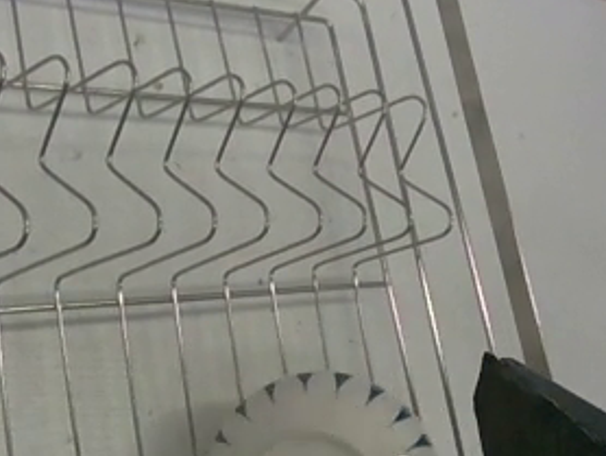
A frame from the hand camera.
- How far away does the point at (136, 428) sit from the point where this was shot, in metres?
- roughly 0.402 metres
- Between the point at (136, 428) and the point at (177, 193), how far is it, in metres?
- roughly 0.132 metres
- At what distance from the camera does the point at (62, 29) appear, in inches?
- roughly 17.8 inches
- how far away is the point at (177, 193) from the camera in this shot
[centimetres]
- roughly 46.6 centimetres
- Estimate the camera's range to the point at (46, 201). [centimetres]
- roughly 41.7 centimetres
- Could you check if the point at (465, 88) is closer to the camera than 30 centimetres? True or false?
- false
